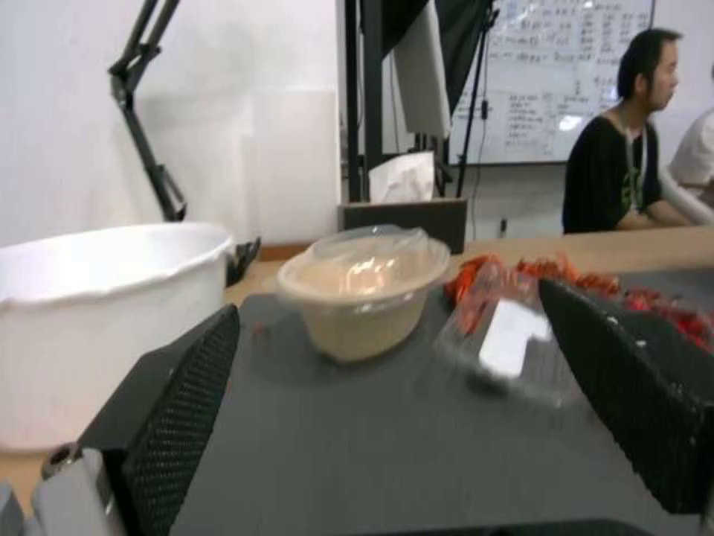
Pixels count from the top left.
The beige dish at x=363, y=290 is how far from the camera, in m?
0.300
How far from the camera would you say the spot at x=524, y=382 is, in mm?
275
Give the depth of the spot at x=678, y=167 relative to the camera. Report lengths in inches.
75.4
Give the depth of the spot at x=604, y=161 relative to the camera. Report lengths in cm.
178.1
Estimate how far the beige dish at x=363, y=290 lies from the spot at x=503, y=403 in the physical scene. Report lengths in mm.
131
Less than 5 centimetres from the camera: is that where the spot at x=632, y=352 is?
no
